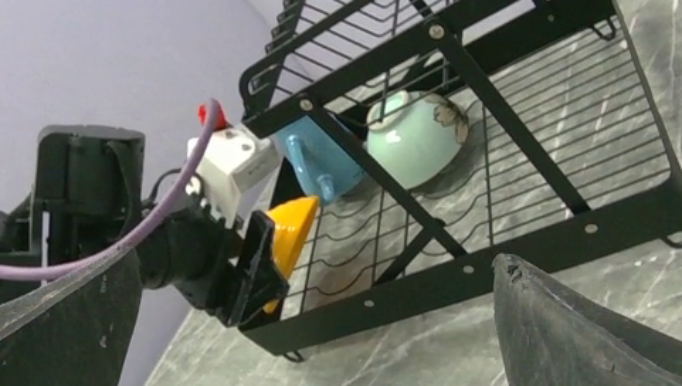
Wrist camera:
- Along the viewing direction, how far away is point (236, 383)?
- 667 mm
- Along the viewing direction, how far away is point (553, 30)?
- 617 mm
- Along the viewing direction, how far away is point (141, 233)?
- 421 mm
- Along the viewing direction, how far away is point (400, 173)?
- 630 mm
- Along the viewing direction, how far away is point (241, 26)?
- 985 mm
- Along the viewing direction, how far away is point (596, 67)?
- 603 mm
